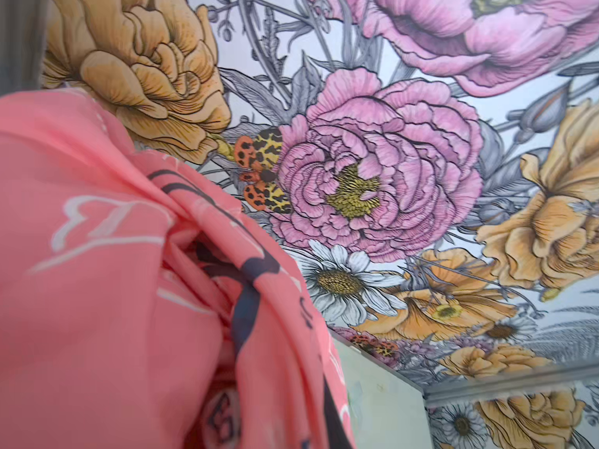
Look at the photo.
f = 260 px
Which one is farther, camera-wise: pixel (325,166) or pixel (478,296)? Pixel (478,296).
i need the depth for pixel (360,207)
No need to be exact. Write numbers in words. Forty-seven centimetres.
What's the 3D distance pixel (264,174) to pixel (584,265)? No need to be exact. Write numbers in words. Fifty-nine centimetres.
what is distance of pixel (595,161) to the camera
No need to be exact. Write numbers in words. Thirty-eight centimetres.
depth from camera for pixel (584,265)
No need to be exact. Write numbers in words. Forty-nine centimetres.
